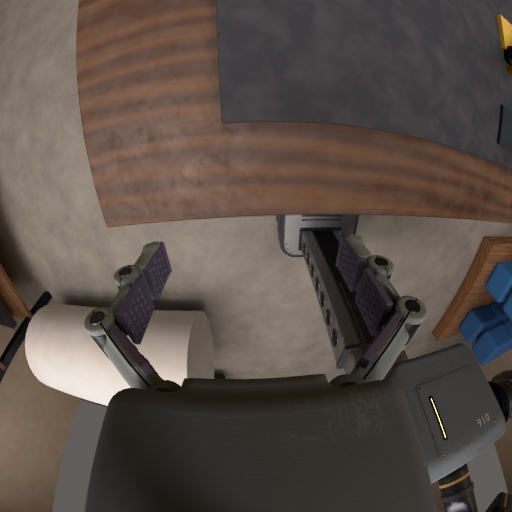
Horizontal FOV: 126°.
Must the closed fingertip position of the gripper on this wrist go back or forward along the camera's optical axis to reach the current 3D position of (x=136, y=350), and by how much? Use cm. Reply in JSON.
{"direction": "back", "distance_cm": 7.0}

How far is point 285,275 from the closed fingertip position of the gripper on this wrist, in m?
1.50

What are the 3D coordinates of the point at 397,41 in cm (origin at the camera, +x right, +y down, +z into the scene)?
(23.5, -35.6, 21.3)

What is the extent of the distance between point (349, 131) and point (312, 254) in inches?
25.95

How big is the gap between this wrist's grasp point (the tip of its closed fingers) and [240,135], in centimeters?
27.5

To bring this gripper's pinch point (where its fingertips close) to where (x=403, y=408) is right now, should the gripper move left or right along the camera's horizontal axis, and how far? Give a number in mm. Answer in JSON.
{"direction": "right", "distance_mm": 36}

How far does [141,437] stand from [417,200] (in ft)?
1.77

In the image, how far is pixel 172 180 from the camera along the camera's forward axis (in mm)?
375

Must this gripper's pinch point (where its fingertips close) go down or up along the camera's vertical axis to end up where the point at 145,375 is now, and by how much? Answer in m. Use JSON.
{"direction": "down", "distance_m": 0.044}

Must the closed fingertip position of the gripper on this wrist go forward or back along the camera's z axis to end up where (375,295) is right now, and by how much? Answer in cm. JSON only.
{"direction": "back", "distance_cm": 4.6}

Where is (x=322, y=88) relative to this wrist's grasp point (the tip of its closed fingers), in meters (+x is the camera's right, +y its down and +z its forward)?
(0.103, -0.252, 0.138)

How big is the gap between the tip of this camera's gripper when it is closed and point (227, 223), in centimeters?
126.8

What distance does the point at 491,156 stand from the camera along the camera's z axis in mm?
305

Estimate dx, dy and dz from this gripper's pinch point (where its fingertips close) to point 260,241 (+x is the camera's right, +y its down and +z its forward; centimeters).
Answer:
(3.0, -8.9, 131.8)

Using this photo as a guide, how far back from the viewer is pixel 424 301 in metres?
1.88

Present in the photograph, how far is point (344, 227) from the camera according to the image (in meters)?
1.13

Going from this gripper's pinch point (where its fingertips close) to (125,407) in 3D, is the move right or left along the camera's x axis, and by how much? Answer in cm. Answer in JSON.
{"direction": "left", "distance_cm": 2.8}

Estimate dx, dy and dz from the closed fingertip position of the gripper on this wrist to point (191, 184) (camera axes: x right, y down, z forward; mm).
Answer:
(-110, -122, 241)

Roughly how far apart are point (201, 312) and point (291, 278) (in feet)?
2.30

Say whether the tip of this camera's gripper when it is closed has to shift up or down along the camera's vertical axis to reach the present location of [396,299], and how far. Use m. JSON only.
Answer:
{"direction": "down", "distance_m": 0.022}
